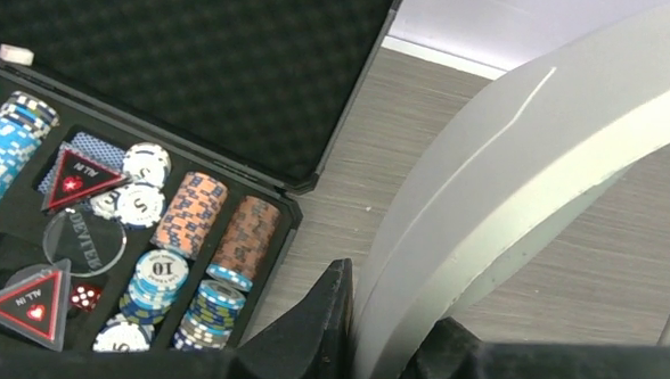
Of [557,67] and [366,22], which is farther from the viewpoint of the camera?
[366,22]

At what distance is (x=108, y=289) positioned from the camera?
403 mm

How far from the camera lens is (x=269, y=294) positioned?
47.9 centimetres

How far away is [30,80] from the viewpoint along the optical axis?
448 mm

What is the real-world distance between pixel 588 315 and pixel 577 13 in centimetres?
35.0

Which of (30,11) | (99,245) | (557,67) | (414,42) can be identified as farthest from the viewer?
(414,42)

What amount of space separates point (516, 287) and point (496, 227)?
0.511m

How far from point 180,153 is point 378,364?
40.5 centimetres

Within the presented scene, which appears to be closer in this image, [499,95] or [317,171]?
[499,95]

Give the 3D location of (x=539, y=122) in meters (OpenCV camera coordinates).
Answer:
(0.032, -0.011, 0.075)

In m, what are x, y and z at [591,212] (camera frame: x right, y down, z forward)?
(0.326, 0.028, 0.595)

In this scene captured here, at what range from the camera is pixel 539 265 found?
1.813 feet

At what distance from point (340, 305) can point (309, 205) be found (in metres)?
0.415

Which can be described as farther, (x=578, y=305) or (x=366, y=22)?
(x=578, y=305)

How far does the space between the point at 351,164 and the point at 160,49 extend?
0.713 feet

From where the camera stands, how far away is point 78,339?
1.274ft

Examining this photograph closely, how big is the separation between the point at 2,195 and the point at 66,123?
0.253 ft

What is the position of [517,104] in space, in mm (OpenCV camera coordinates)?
(31, -15, 83)

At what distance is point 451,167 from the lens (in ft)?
0.282

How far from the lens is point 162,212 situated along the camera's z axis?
0.430 meters

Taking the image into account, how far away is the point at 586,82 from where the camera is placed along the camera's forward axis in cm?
7.4

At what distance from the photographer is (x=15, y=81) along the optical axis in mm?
447

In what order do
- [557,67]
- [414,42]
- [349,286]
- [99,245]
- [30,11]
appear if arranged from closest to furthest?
[557,67] < [349,286] < [99,245] < [30,11] < [414,42]
